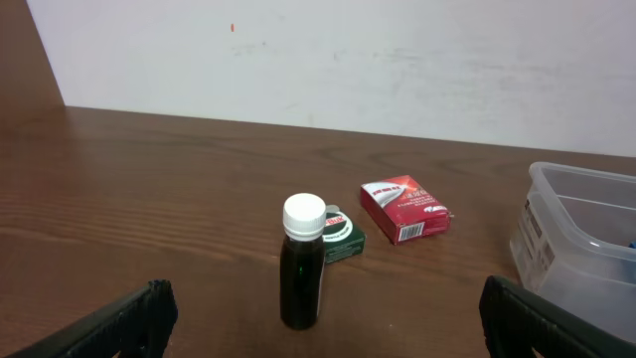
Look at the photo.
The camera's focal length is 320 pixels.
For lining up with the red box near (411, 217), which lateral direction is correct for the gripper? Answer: right
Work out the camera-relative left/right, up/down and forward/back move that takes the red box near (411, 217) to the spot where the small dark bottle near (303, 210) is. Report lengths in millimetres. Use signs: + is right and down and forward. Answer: -110, -20, -134
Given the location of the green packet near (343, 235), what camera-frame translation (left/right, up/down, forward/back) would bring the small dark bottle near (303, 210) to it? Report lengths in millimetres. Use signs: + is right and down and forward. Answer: +34, +35, +110
